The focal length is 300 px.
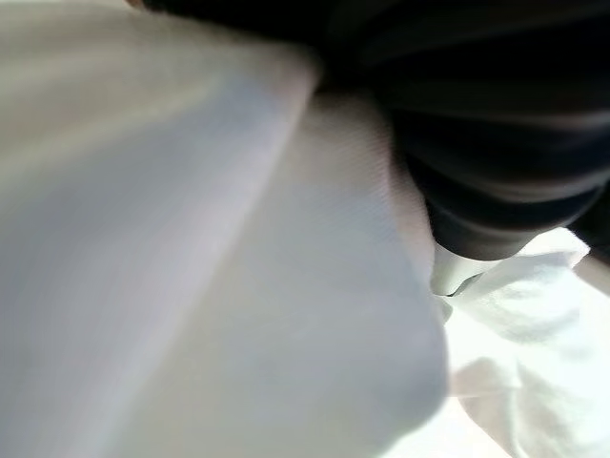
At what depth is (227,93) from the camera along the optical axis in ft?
0.252

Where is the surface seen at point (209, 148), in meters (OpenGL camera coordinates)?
(-0.028, 0.026, -0.079)

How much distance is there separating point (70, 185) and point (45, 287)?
0.083 ft

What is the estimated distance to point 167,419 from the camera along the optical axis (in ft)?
0.284

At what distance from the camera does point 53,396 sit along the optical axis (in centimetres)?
7.2

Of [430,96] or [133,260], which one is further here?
[133,260]

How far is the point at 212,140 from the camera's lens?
7.9 cm

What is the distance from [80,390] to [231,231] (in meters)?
0.055

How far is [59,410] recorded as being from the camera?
7.3cm

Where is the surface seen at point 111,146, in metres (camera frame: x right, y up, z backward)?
(-0.052, 0.025, -0.076)

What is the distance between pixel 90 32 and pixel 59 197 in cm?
4.4

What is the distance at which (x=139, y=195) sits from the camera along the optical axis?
77 millimetres

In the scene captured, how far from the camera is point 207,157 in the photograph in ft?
0.261

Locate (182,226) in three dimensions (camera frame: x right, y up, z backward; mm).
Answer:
(-36, 5, -81)

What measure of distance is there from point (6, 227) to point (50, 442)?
2.11 inches

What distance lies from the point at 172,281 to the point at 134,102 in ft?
0.156

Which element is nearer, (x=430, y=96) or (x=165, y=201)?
(x=430, y=96)

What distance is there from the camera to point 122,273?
0.251ft

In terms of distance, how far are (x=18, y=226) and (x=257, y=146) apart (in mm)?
60

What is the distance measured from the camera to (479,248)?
0.073 metres
